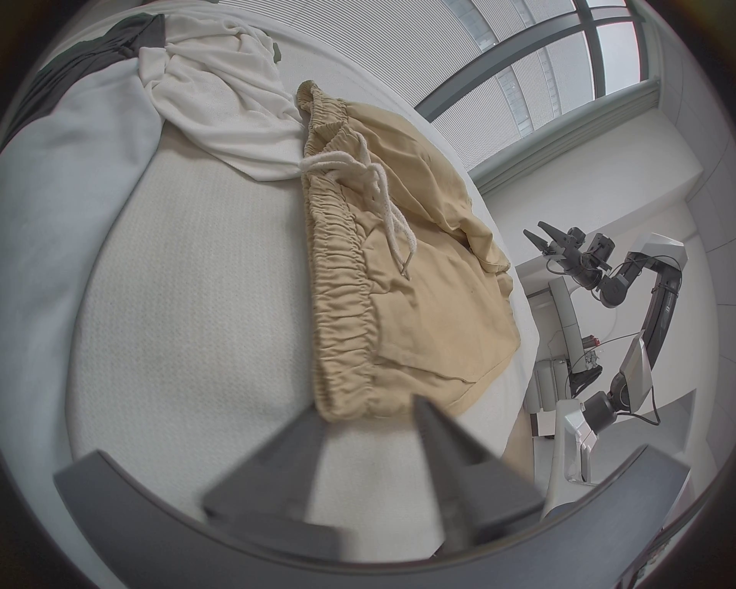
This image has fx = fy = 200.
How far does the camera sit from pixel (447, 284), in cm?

Roughly 21.9 cm from the viewpoint.

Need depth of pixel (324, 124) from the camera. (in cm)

Around 12.1 cm.

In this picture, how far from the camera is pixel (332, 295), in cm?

Estimated at 9.2 cm.

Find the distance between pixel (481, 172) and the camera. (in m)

It's roughly 1.413 m from the lens.

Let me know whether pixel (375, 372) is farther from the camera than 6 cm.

Yes

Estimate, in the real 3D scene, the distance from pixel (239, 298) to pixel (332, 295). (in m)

Roughly 0.043 m in a straight line.

